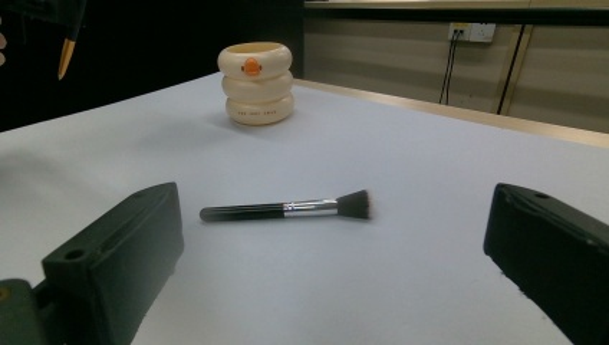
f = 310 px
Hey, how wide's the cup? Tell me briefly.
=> The width across the cup works out to 9.8 cm.
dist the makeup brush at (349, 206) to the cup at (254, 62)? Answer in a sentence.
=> Measured in 3D, the distance from the makeup brush at (349, 206) to the cup at (254, 62) is 23.4 cm.
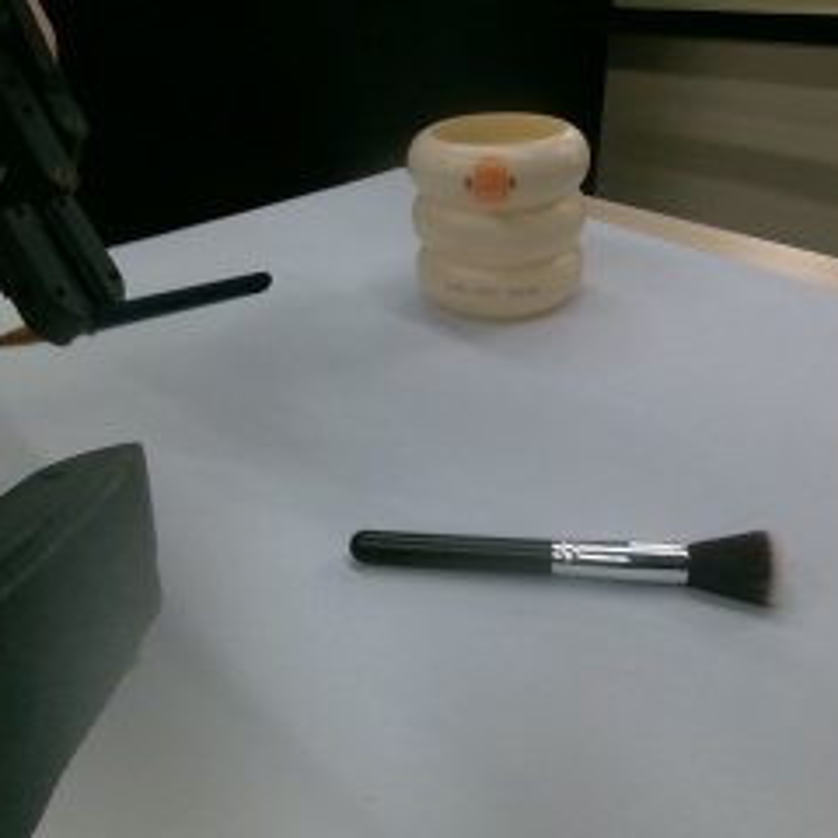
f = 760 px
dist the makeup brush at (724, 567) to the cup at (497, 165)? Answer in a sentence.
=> Measured in 3D, the distance from the makeup brush at (724, 567) to the cup at (497, 165) is 23.6 cm.
